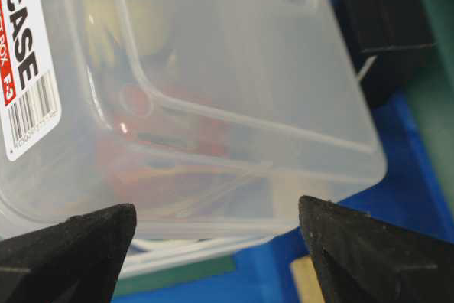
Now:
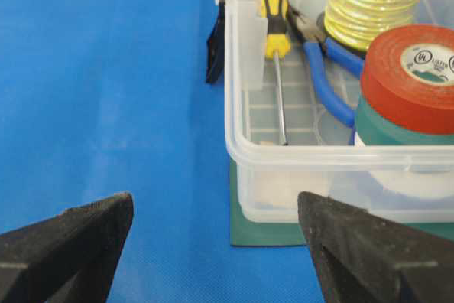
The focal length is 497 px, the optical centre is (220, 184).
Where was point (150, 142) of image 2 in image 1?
out of view
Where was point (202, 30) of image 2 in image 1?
out of view
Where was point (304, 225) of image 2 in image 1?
on the gripper
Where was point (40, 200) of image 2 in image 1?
out of view
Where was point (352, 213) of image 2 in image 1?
on the gripper
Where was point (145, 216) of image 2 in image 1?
out of view
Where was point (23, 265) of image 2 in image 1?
on the gripper
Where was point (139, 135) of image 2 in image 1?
out of view
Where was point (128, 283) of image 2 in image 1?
out of view
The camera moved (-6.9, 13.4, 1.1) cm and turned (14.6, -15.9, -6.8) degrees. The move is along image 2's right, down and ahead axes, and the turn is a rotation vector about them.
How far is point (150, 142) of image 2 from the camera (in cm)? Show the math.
Same point in image 1: out of view, so can't triangulate
Depth ≈ 35.1 cm
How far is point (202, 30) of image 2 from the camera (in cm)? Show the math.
Same point in image 1: out of view, so can't triangulate
Depth ≈ 42.5 cm
